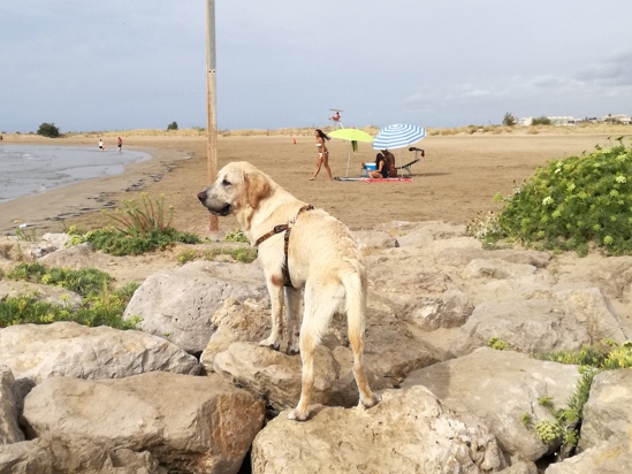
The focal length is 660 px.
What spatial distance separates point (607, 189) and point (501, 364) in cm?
516

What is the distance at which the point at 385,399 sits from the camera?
4.76m

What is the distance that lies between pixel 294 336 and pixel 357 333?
1.25m

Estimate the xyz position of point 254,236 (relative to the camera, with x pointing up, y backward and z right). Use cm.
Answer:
(0, -540, -50)

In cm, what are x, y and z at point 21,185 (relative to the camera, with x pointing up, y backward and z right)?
(211, -2650, -1214)

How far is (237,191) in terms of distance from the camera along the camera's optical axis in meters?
5.40

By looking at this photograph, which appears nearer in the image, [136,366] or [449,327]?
[136,366]

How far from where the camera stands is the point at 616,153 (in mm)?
10462

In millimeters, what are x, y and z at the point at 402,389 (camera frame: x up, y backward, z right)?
(-1128, -4940, 635)

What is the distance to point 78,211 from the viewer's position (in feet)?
61.5

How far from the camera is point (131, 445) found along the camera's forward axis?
15.1 ft

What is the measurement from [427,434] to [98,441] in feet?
7.50

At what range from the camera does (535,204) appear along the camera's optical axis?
418 inches

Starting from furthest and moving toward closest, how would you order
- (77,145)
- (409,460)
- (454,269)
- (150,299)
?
(77,145) → (454,269) → (150,299) → (409,460)

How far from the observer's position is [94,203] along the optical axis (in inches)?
807

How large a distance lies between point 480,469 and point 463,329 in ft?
8.89

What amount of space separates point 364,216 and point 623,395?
1237cm

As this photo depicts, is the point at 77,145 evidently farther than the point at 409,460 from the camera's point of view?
Yes

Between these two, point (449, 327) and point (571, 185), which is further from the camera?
point (571, 185)

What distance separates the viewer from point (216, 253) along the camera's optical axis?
9.98 metres

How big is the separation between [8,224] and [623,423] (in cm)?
1563

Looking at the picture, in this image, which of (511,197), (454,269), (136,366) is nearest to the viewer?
(136,366)

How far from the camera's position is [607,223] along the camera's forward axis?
381 inches
